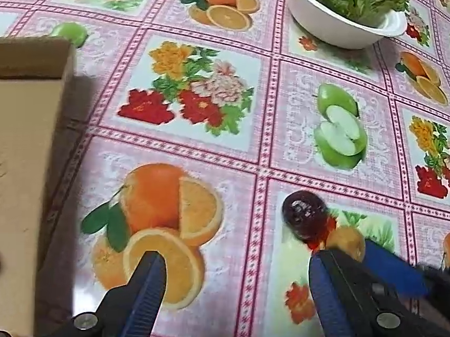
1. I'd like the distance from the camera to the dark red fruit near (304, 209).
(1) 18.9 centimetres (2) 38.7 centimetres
1
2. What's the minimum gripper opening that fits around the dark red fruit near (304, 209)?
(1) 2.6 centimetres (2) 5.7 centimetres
1
